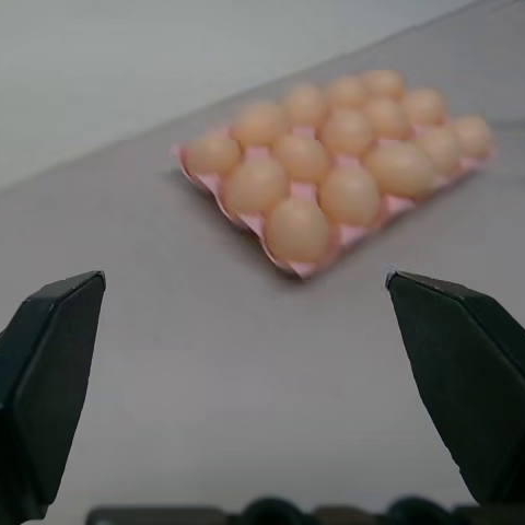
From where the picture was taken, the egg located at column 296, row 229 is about 25 cm away.
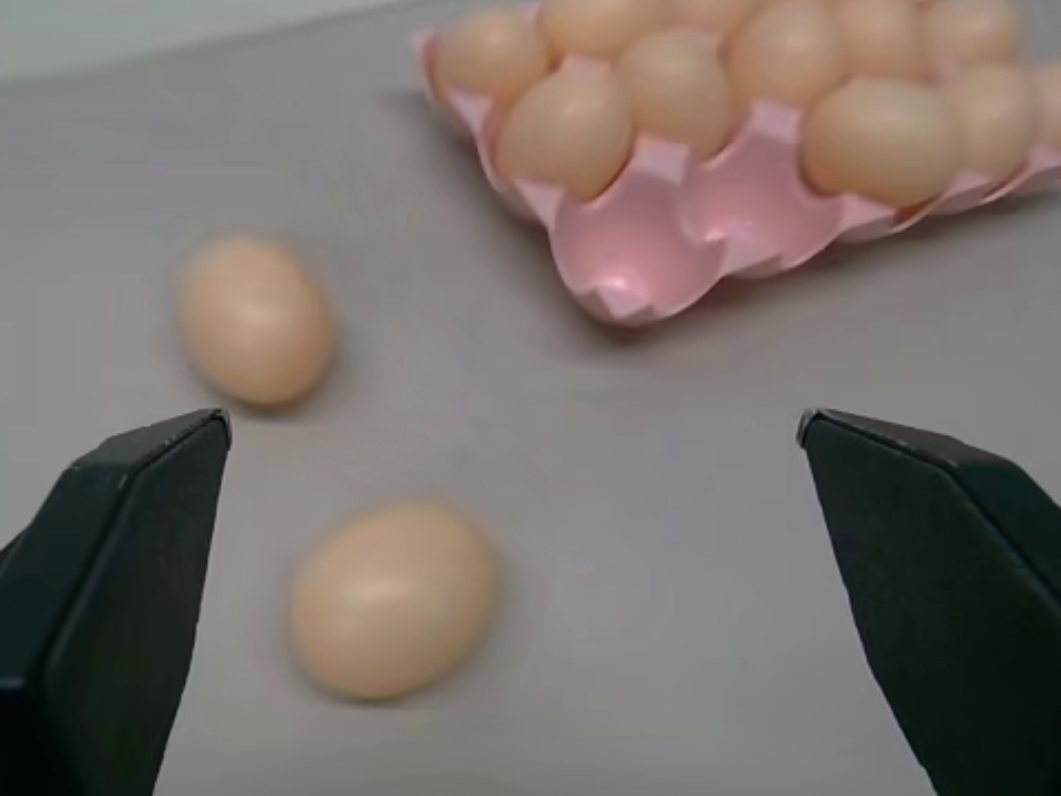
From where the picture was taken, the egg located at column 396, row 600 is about 17 cm away.
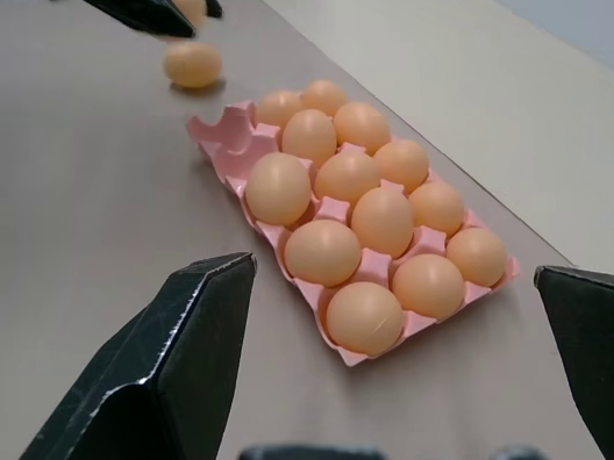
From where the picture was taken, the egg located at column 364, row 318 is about 23 cm away.
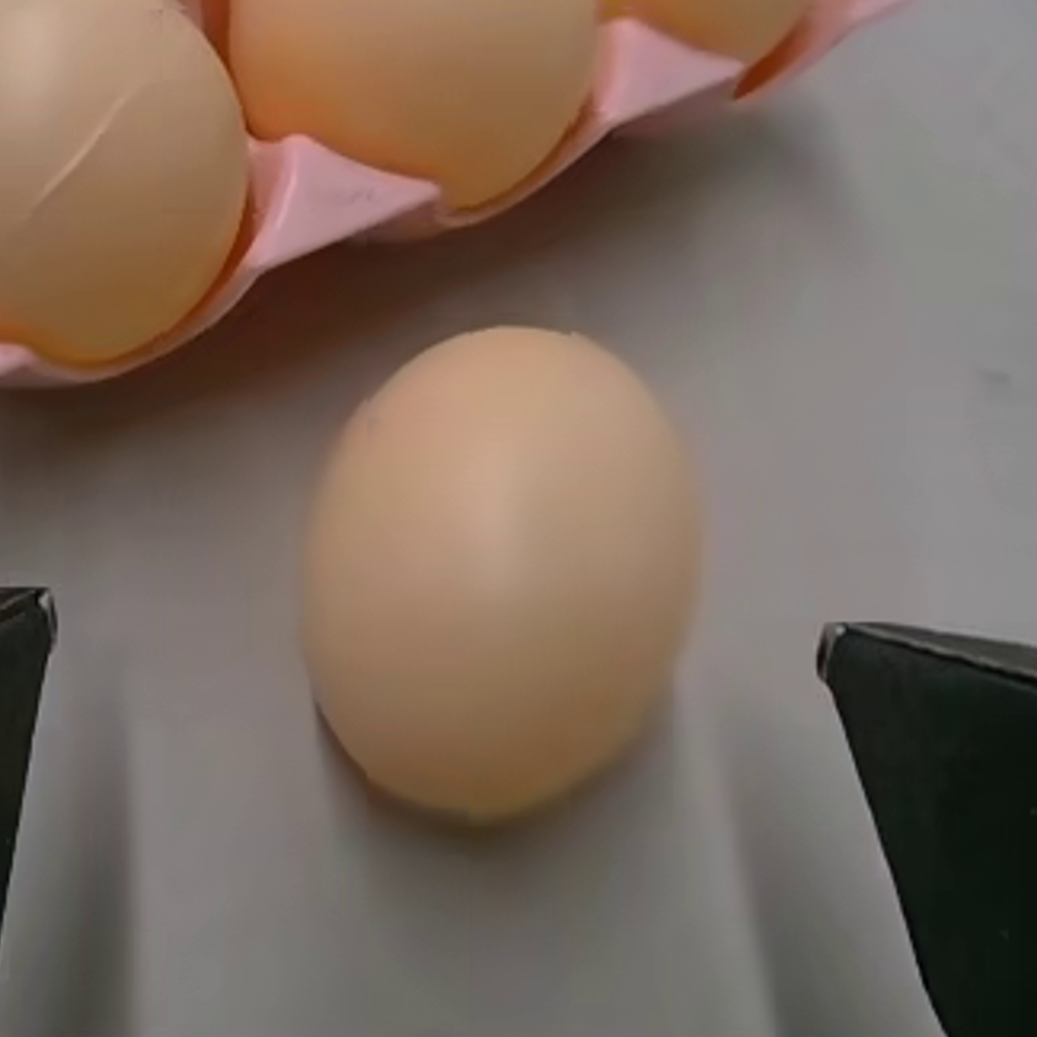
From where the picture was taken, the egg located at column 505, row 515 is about 11 cm away.
